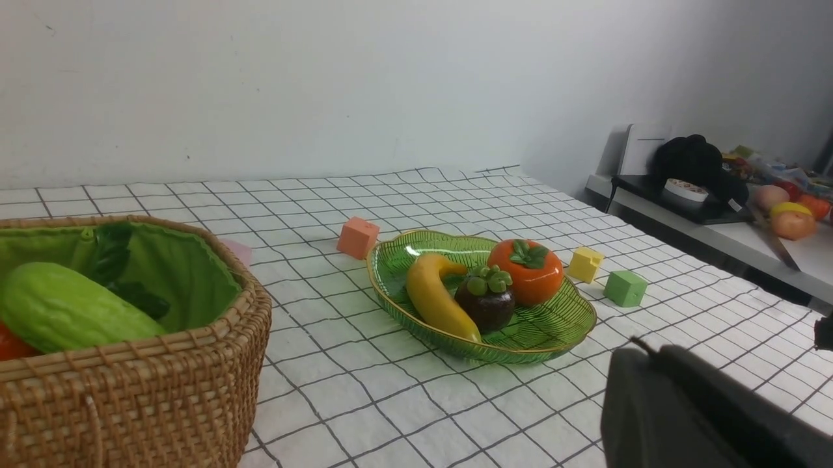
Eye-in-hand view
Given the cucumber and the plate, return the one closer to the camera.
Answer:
That would be the cucumber.
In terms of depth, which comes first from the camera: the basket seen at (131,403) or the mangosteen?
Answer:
The basket is nearer the lens.
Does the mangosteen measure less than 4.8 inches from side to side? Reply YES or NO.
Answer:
YES
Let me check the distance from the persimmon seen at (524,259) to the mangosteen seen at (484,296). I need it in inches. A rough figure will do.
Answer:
It's about 4 inches.
